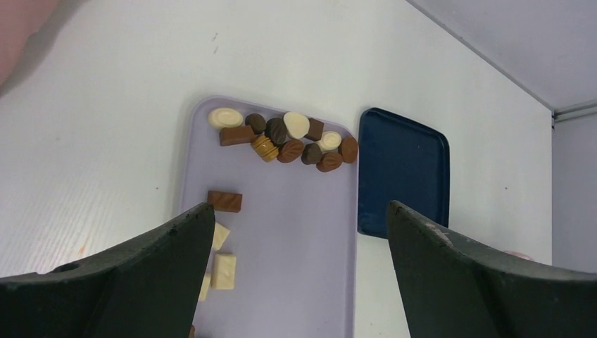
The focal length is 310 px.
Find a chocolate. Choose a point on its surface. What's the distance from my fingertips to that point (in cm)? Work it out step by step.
Where the fingertips would meet: at (299, 208), depth ≈ 14.9 cm
Chocolate: at (291, 151), depth ≈ 36.1 cm
Ahead = object depth - fingertip depth = 36.1 - 14.9 = 21.2 cm
Right of the fingertips ≈ -1.3 cm
Down from the fingertips ≈ -4.1 cm
Straight-line distance = √(ahead² + right² + down²) = √(21.2² + (-1.3)² + (-4.1)²) = 21.6 cm
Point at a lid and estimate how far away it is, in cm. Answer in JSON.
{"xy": [405, 148], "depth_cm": 47.6}
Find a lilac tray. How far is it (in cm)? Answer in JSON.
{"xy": [288, 301], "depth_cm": 35.0}
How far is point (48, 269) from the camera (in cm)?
25.5
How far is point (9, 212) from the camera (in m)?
0.248
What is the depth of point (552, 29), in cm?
55.5
